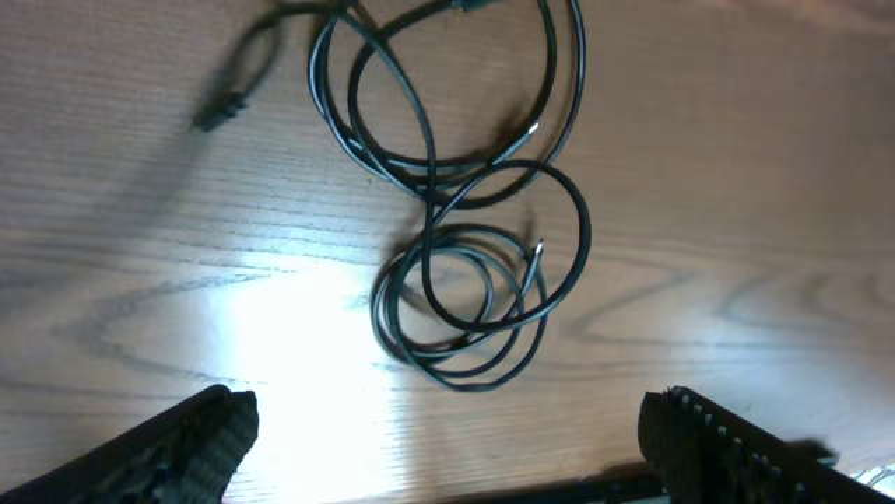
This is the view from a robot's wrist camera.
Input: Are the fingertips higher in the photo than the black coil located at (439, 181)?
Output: No.
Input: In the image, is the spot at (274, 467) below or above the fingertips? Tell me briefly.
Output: In the image, the spot at (274, 467) is below the fingertips.
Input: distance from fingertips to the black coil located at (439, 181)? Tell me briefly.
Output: The distance separating the black coil located at (439, 181) from the fingertips is 187 millimeters.
